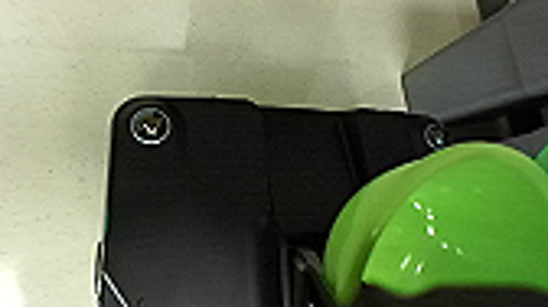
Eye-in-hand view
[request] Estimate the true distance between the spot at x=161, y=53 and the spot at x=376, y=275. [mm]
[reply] 771 millimeters
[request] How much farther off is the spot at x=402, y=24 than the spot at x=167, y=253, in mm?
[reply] 679 millimeters
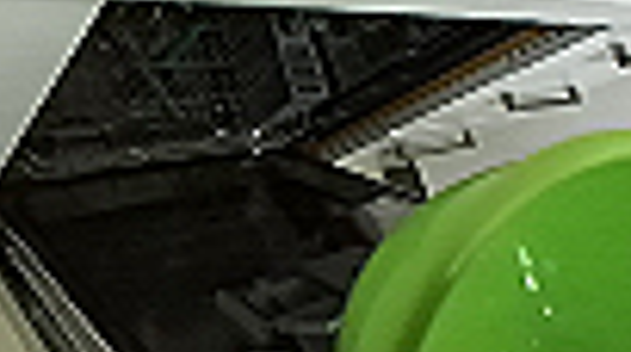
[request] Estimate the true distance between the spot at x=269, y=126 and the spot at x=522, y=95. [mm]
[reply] 432 millimeters
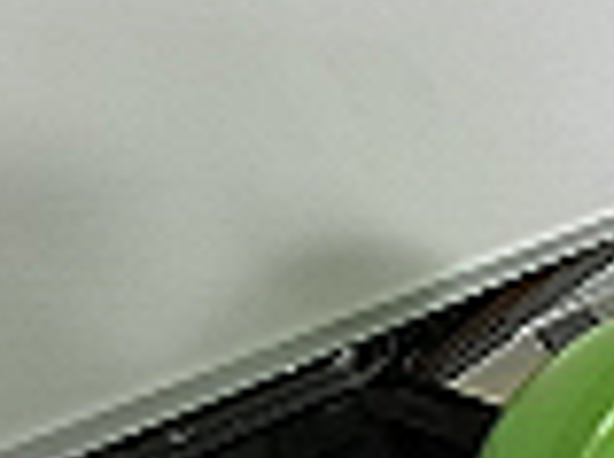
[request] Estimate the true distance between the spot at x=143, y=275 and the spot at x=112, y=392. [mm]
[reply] 32 millimeters
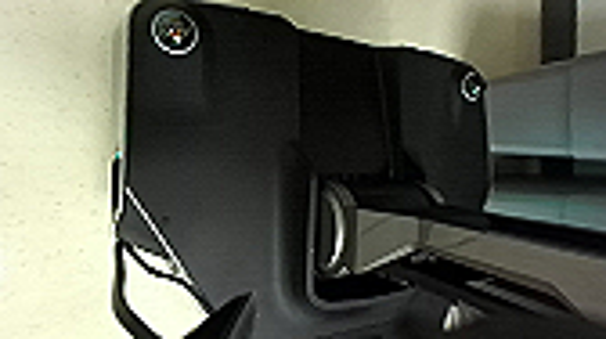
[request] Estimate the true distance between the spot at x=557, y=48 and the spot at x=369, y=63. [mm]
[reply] 1018 millimeters
